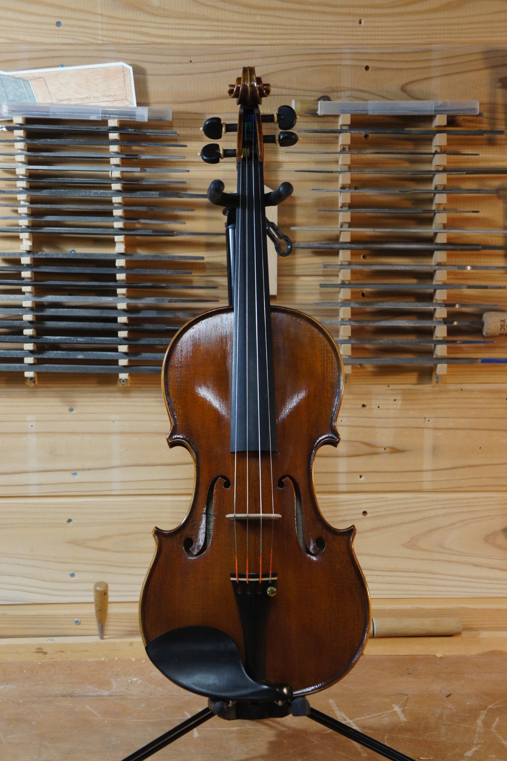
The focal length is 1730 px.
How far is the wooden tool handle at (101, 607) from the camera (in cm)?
186.4
